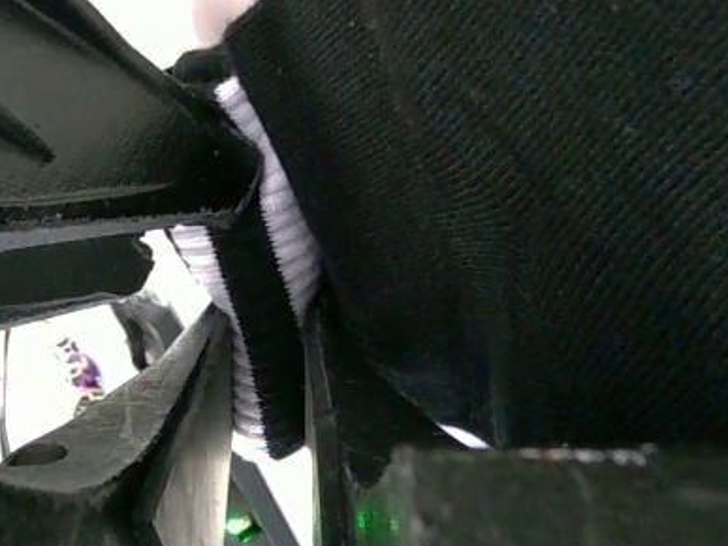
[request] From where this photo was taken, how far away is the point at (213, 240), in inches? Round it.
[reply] Somewhere near 5in.
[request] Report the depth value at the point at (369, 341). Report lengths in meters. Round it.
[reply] Around 0.13m.
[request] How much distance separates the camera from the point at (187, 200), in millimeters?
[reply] Maybe 106mm.
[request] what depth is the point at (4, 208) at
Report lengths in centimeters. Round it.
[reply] Its depth is about 9cm.
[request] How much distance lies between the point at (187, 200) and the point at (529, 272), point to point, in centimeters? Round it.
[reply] It's about 5cm.
